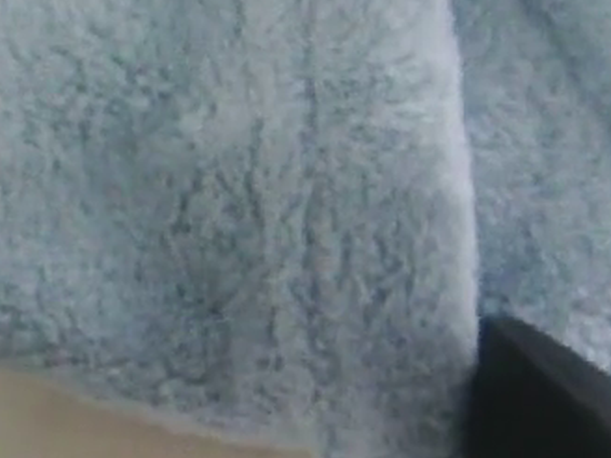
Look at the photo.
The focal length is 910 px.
Relative to the camera, pixel (129, 337) sits at a depth of 0.116 m.
The vector from pixel (475, 431) to pixel (593, 317) has a length of 0.027 m.
The distance between the lens and pixel (485, 431) is 0.111 m.
The camera sees pixel (593, 317) at a depth of 0.130 m.
